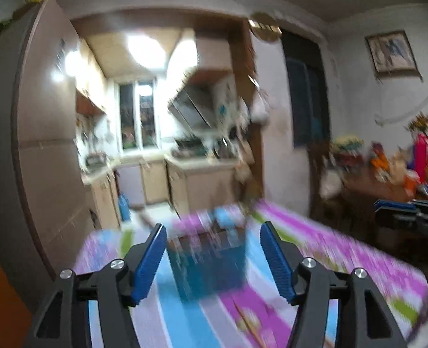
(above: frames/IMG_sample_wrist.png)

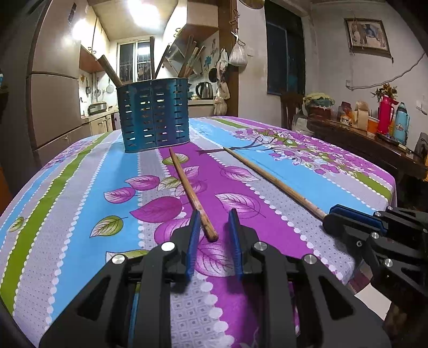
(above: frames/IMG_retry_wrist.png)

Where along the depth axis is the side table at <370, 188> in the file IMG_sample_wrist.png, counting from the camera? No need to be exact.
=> About 0.8 metres from the camera.
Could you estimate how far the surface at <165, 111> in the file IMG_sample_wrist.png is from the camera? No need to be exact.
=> It's about 3.2 metres away.
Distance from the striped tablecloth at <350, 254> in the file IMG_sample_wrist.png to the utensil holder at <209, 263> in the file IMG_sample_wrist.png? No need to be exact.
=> Around 0.4 metres.
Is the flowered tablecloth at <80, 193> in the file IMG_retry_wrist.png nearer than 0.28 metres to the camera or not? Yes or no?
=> Yes
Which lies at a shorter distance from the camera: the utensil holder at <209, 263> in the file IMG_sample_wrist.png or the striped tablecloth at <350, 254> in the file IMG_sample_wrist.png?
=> It looks like the utensil holder is nearer.
